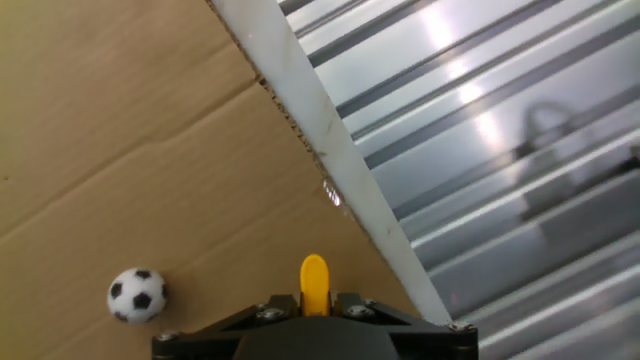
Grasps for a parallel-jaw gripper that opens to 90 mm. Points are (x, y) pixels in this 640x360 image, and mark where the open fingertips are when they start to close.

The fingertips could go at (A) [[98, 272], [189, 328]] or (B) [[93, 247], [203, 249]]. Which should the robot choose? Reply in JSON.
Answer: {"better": "A", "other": "slips"}

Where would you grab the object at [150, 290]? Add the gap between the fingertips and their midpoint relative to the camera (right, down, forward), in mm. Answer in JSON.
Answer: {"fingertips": [[128, 252], [171, 325]], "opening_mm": 57, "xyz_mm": [-117, 76, 306]}

